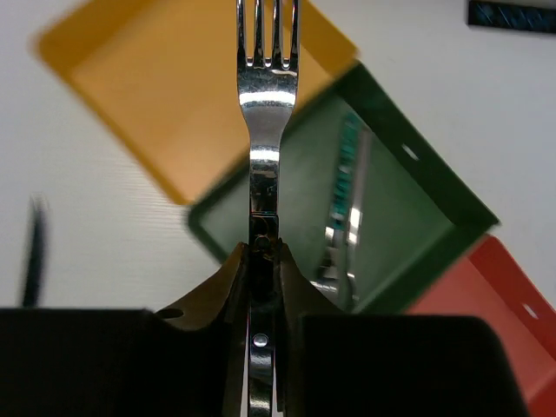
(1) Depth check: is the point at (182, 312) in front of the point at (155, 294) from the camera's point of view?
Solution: Yep
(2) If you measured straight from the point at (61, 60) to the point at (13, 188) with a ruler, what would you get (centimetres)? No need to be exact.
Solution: The distance is about 13 centimetres.
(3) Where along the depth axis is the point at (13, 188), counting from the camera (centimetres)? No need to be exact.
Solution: Approximately 31 centimetres.
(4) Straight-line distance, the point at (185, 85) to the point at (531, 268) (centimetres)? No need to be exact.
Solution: Somewhere around 39 centimetres.
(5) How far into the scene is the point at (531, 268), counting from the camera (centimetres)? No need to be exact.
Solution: The depth is 35 centimetres.
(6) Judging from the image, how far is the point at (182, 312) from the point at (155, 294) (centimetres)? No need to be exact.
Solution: I'd say 27 centimetres.
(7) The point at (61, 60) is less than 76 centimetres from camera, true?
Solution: Yep
